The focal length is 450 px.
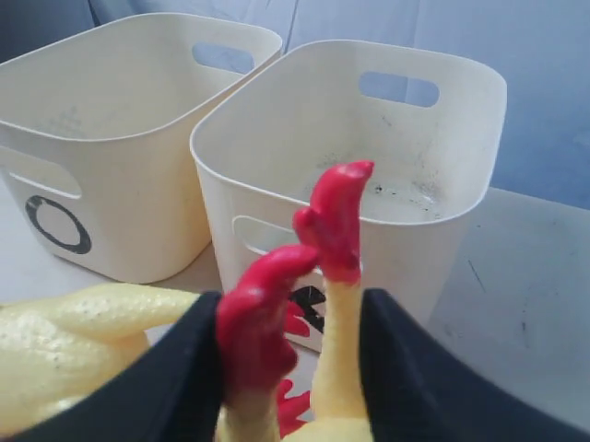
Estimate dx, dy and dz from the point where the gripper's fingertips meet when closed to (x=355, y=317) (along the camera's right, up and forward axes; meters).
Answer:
(0.021, -0.007, 0.033)

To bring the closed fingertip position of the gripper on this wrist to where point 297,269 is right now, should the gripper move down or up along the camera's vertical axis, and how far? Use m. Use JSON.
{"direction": "up", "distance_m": 0.018}

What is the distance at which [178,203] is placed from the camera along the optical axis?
13.09 inches

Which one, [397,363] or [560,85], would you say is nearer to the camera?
[397,363]

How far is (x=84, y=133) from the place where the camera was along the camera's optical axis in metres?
0.443

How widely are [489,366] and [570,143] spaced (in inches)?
13.89

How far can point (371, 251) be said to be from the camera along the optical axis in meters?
0.232

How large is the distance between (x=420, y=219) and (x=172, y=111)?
11.88 inches

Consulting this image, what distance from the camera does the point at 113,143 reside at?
274 millimetres

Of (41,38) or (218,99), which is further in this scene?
(41,38)

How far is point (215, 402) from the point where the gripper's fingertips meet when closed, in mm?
29

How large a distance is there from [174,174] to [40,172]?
9.4 cm

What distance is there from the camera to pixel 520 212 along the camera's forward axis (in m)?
0.458

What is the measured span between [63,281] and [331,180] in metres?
0.330

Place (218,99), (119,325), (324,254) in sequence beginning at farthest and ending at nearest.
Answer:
(218,99) > (119,325) > (324,254)

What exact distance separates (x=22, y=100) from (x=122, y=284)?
0.217 metres

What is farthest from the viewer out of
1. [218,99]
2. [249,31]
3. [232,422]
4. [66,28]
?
[66,28]

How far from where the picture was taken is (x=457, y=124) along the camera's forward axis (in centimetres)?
40.4

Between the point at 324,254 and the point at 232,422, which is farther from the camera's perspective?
the point at 324,254

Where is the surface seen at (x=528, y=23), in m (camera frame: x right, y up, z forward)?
(0.254, 0.193, 0.496)

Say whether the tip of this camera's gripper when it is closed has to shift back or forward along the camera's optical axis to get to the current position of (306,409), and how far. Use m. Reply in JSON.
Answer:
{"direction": "forward", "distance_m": 0.100}

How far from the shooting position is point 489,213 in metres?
0.456

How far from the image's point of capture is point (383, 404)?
9.6 cm

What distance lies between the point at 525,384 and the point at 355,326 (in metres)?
0.222

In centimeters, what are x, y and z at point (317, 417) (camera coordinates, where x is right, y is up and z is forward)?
(0.9, -8.1, 17.2)

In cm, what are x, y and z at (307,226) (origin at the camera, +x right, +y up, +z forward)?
(0.4, -0.7, 12.4)

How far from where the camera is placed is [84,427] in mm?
62
